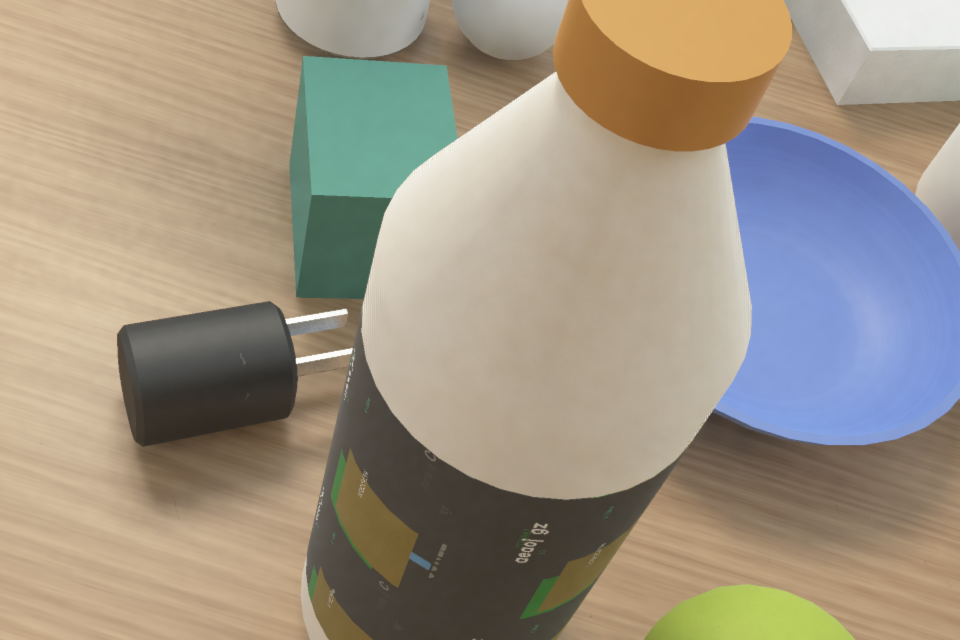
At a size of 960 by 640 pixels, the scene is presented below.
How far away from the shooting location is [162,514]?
32.3 cm

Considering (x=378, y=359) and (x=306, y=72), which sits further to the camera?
(x=306, y=72)

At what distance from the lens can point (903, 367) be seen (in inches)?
15.30

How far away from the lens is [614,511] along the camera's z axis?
223mm

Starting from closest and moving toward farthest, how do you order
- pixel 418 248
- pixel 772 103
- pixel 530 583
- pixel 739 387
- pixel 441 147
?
pixel 418 248 < pixel 530 583 < pixel 441 147 < pixel 739 387 < pixel 772 103

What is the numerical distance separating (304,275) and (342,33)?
100 millimetres

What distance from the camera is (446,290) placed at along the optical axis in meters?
0.195

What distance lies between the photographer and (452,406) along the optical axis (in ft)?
0.656

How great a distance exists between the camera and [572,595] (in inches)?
10.19

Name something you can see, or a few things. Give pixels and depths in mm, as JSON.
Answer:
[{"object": "charger", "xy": [217, 369], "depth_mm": 315}]

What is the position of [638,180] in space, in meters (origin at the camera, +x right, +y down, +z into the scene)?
(0.022, -0.020, 0.177)

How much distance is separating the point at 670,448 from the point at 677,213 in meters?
0.047

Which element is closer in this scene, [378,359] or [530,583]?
[378,359]

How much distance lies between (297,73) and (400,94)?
0.247ft

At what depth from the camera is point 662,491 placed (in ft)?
1.176

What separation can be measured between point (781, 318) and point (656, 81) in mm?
253

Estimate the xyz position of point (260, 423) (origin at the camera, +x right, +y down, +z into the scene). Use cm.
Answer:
(-5.9, 2.8, 33.8)

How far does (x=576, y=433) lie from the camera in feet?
0.643
